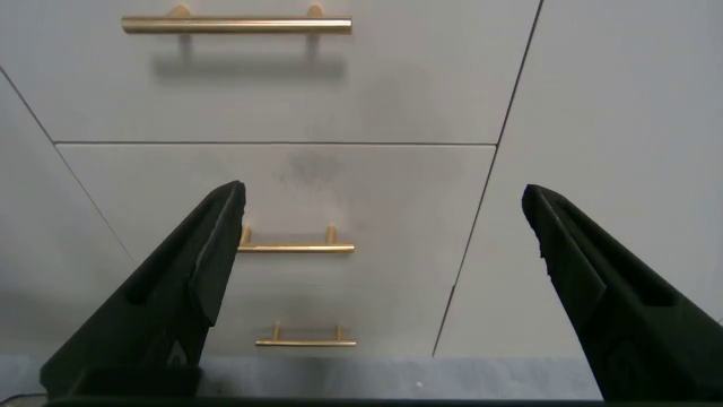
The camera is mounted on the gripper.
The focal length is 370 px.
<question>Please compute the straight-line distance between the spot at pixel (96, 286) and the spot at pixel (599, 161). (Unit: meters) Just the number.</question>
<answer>0.675</answer>
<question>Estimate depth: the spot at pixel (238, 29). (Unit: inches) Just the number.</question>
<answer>10.4</answer>
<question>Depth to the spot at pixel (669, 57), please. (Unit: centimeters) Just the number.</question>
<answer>31.9</answer>
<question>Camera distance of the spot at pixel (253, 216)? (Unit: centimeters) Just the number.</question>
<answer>43.3</answer>
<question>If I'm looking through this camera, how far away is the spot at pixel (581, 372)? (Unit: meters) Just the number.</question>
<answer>0.717</answer>
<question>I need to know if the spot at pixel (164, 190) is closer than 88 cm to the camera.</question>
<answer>yep</answer>
